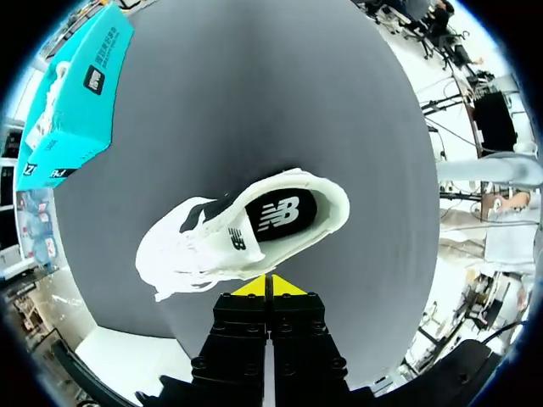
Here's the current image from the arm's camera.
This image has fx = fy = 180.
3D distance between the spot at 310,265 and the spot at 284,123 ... 22.5 cm
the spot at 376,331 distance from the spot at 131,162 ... 64.0 cm
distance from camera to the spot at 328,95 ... 25.0 cm
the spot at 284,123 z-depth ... 24.8 cm
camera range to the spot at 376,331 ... 31.4 cm
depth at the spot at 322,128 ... 25.5 cm
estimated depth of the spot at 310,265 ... 27.2 cm
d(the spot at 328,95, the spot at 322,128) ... 6.9 cm
